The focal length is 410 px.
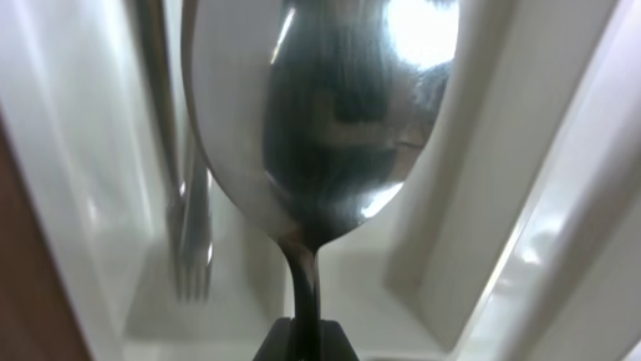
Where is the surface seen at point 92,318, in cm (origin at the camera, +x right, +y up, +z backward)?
(-12.9, -7.8, -22.0)

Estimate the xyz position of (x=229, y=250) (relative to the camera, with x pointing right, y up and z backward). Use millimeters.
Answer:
(-57, -44, -250)

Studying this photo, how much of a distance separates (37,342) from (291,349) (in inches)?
13.41

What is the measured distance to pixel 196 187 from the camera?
0.742 feet

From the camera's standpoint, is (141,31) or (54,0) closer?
(54,0)

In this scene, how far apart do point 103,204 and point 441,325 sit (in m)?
0.203

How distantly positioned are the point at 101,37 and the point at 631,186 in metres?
0.286

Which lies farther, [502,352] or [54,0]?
[502,352]

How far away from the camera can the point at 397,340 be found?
24.8 centimetres

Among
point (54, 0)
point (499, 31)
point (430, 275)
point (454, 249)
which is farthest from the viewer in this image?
point (430, 275)

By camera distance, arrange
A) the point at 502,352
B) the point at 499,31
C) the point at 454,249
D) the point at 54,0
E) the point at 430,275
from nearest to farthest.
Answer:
the point at 54,0 → the point at 499,31 → the point at 454,249 → the point at 430,275 → the point at 502,352

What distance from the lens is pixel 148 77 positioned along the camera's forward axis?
7.70 inches

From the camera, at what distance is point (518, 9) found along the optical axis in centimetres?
17.7

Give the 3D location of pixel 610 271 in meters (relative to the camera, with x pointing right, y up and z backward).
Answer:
(0.173, -0.055, -0.246)

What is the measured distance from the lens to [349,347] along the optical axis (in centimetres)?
7.6

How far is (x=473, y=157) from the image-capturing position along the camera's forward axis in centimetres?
21.5

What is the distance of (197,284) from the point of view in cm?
24.8

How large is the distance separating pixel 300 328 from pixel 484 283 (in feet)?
0.499

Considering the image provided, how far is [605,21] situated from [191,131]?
0.596ft

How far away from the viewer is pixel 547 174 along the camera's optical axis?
17.6cm

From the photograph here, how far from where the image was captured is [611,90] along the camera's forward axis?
20.3 centimetres

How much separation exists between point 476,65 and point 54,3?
0.180 meters

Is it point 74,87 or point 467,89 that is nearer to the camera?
point 74,87
